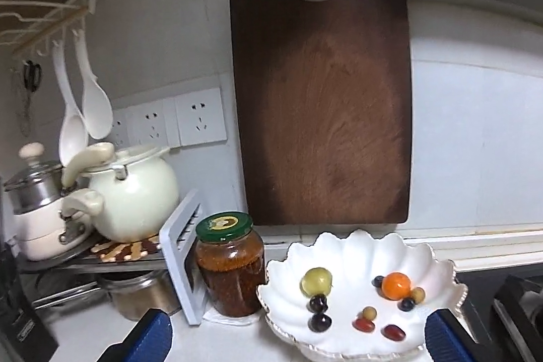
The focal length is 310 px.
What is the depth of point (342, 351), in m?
0.365
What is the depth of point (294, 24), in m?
0.383
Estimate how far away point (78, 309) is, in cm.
47.6
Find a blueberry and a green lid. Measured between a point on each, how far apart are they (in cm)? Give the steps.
Blueberry: pixel (317, 304), depth ≈ 43.2 cm
Green lid: pixel (221, 227), depth ≈ 41.6 cm
Difference across the image ≈ 17.2 cm
Depth difference = 43.2 - 41.6 = 1.6 cm
Total distance = √(difference across the image² + depth difference²) = √(17.2² + 1.6²) = 17.3 cm
